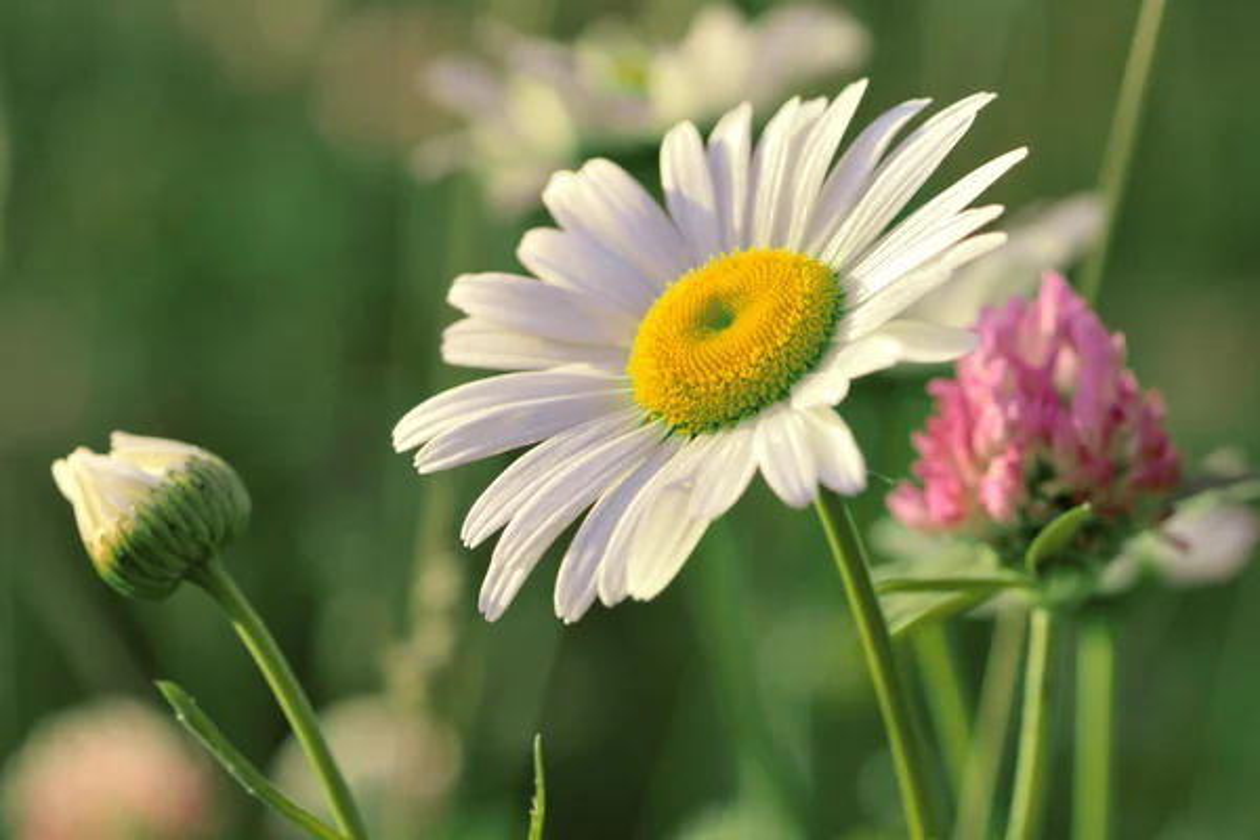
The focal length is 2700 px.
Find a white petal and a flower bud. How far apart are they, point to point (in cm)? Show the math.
White petal: at (494, 397), depth ≈ 19.6 cm
Flower bud: at (152, 511), depth ≈ 19.2 cm
Offset in the image plane ≈ 2.5 cm
Depth offset = 19.6 − 19.2 = 0.4 cm
Total distance = √(offset in the image plane² + depth offset²) = √(2.5² + 0.4²) = 2.5 cm
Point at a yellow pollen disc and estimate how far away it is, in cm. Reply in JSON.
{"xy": [733, 339], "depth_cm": 19.2}
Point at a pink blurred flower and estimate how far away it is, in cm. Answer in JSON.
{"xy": [1040, 429], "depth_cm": 19.6}
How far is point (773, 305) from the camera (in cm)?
19.3
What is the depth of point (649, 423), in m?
0.196
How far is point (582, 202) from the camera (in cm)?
21.1
